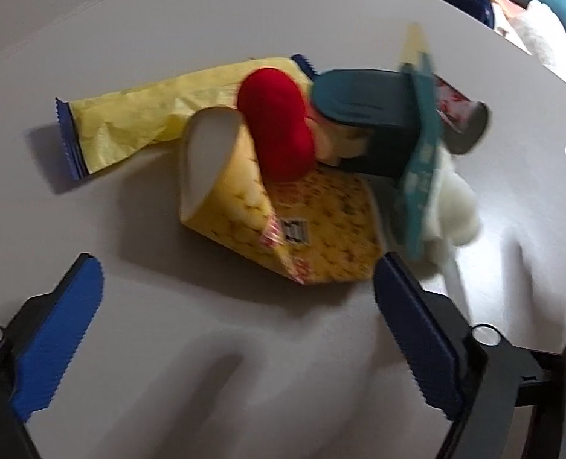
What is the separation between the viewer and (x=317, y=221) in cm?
15.6

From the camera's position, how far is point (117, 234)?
0.148 metres

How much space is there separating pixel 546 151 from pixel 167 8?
1.090 ft

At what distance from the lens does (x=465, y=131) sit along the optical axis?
170 mm

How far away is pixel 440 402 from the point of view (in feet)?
0.241

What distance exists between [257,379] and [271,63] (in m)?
0.165

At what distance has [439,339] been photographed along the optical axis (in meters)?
0.079

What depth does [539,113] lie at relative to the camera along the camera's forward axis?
0.922ft

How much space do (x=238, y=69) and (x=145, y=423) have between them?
0.173 m

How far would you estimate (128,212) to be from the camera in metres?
0.154

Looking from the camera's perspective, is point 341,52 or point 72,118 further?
point 341,52

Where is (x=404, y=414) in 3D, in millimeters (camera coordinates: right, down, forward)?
(52, 79, 138)

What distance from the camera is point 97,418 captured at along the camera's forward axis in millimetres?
112

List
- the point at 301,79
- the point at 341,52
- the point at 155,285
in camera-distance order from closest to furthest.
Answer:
the point at 155,285
the point at 301,79
the point at 341,52

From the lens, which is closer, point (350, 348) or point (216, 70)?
point (350, 348)

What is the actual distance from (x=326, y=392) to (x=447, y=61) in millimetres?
283

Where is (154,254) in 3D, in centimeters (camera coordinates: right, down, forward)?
(-5.3, 1.1, 14.8)

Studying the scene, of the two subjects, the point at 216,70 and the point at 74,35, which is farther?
the point at 74,35

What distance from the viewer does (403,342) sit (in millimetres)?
98

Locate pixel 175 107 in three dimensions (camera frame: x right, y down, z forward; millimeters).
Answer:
(-50, -56, 161)

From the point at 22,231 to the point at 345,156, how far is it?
0.147 metres

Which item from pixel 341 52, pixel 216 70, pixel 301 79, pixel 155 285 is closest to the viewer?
pixel 155 285

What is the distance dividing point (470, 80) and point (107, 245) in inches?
11.80
